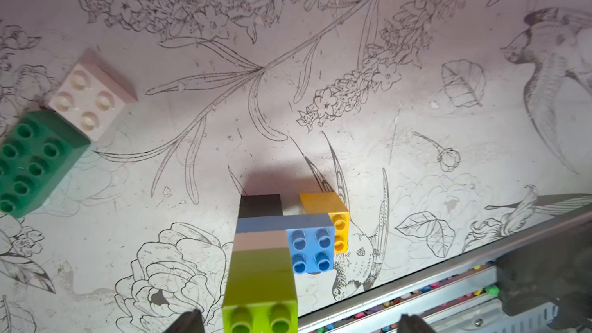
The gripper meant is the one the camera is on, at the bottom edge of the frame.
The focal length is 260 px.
Q1. How much should the claw move across and up or down to aim at the nearby dark green brick at (26,161)? Roughly is fine.
A1. Left: 18 centimeters; up: 2 centimeters.

Q2. If we only count the gripper's forward direction, how far is the nearby dark green brick at (26,161) from the fingertips? Roughly is fine.
A2. About 9 centimeters.

Q3. How far in the gripper's pointing direction does the giraffe at (261,275) lie beyond the fingertips? Roughly is fine.
A3. About 3 centimeters.

Q4. To grab the giraffe at (261,275), do I steer left or right?
A4. Left.

